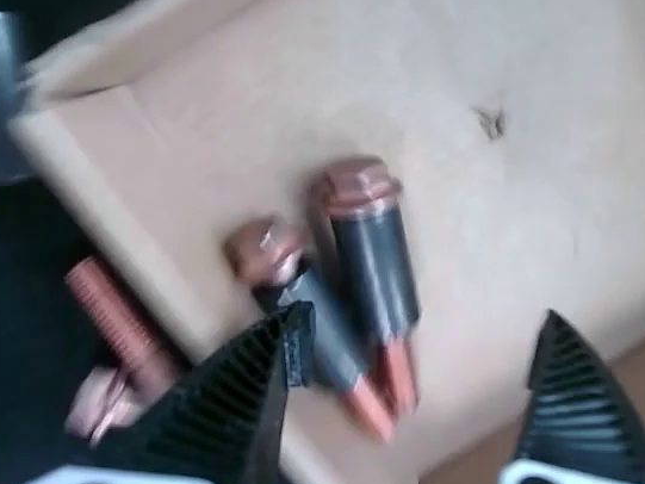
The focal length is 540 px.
Given the spot at pixel (242, 254) and the spot at pixel (295, 364), the farther one from the lens is the spot at pixel (242, 254).
Measured point to point, the cardboard box at (534, 135) and the spot at pixel (242, 254) are 9 centimeters apart.
Taking the spot at pixel (339, 6) as the reference, the spot at pixel (510, 283) is farther away by 4 centimeters.
From the camera's viewpoint, the closer of the spot at pixel (157, 92) and the spot at pixel (413, 391) is the spot at pixel (157, 92).
The range from the camera to the cardboard box at (534, 135) is 16 centimeters.
